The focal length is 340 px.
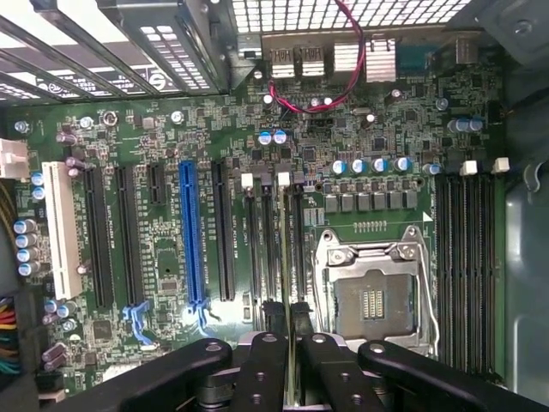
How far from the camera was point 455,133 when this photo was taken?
21.8 centimetres

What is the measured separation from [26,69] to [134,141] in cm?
6.8

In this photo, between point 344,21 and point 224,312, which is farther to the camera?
point 224,312

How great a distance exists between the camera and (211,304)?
0.223m

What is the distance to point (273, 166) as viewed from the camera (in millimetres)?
218

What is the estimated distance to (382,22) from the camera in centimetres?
17.2

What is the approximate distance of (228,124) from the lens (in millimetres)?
216

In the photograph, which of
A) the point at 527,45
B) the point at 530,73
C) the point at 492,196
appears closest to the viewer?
the point at 527,45

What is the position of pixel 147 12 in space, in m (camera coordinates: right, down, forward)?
(-0.042, -0.065, 0.110)

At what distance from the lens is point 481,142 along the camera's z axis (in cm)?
21.9

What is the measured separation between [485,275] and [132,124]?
251 mm

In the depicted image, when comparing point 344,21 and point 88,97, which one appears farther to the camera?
point 88,97

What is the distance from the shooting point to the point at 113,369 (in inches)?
8.77

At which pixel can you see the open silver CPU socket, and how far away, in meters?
(372, 292), 0.222 meters

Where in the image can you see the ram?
(285,248)

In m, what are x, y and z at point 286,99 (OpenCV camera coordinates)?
(0.008, -0.070, 0.214)

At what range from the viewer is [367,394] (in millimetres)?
75

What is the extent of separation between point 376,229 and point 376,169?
4.0 cm

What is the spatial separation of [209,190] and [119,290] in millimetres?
90
